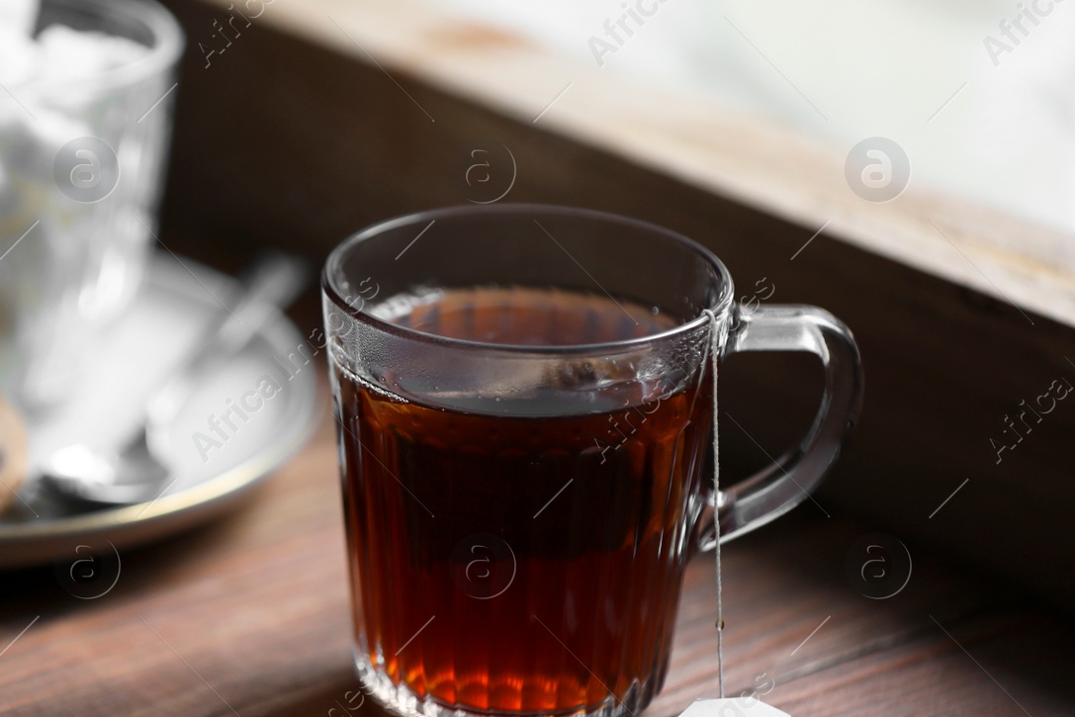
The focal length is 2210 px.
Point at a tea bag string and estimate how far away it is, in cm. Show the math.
Location: (714, 505)
Edge pixels: (711, 310), (724, 695)
Size in the image = √((724 − 711)² + (695 − 310)²) = 385 px
True size ≈ 6.9 cm
Depth = focal length × true size ÷ size in the image = 2210 × 6.9 ÷ 385 = 39.6 cm
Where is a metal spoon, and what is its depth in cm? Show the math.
Location: (171, 398)
Edge pixels: (79, 499), (298, 259)
Size in the image = √((298 − 79)² + (499 − 259)²) = 325 px
True size ≈ 7.6 cm
Depth = focal length × true size ÷ size in the image = 2210 × 7.6 ÷ 325 = 51.7 cm
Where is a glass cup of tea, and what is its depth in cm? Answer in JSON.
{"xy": [542, 457], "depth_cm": 38.5}
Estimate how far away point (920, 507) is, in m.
0.467
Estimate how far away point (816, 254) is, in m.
0.472
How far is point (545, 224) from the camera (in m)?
0.421
